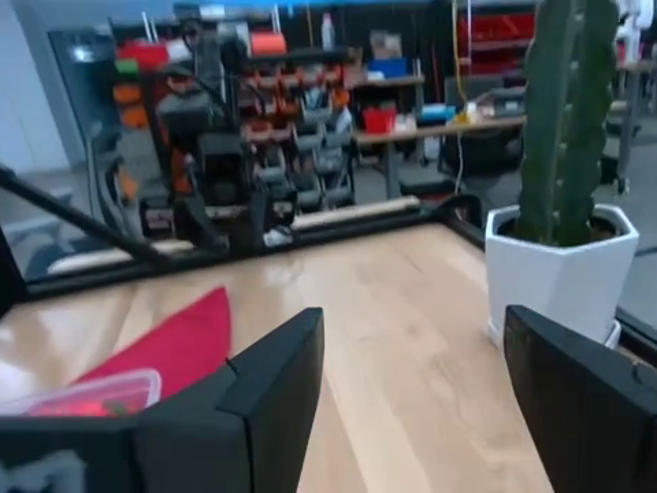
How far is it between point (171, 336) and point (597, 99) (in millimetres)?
524

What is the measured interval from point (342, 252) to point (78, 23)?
16.102ft

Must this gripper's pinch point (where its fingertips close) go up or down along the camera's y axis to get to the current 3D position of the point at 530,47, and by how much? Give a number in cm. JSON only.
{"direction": "up", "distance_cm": 19.0}

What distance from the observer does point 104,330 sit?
616mm

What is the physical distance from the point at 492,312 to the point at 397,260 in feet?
0.852

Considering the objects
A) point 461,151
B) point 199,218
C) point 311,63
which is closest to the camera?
point 199,218

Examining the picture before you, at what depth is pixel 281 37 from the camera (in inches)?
91.37

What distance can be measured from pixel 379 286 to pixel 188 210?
0.910 feet

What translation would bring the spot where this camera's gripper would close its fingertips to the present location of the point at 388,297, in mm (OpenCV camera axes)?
(61, 50, 489)

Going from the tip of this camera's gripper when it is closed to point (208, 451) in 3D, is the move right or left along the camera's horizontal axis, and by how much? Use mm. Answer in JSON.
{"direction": "left", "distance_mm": 34}

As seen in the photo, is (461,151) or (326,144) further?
(461,151)

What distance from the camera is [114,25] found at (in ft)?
13.904

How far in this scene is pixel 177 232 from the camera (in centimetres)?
52.3

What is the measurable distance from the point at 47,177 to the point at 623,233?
542.3 centimetres

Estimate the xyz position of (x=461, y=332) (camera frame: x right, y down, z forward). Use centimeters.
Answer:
(15.5, 9.9, 49.9)

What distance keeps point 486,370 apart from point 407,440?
121mm

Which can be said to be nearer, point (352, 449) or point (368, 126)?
point (352, 449)

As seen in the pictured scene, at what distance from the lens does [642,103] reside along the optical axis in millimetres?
4724

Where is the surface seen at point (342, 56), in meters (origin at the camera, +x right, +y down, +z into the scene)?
(0.082, -1.019, 2.387)

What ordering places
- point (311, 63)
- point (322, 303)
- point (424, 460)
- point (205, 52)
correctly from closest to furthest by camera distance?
1. point (424, 460)
2. point (322, 303)
3. point (205, 52)
4. point (311, 63)

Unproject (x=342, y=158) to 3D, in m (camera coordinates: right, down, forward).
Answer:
(0.088, -0.506, 2.552)

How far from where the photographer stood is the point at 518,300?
0.404 meters

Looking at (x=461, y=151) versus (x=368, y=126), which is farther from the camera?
(x=461, y=151)

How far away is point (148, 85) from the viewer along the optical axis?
243.2 cm

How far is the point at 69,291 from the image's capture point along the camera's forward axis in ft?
2.417

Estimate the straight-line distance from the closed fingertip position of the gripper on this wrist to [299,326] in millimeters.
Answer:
30

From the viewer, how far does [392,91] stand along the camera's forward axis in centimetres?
411.9
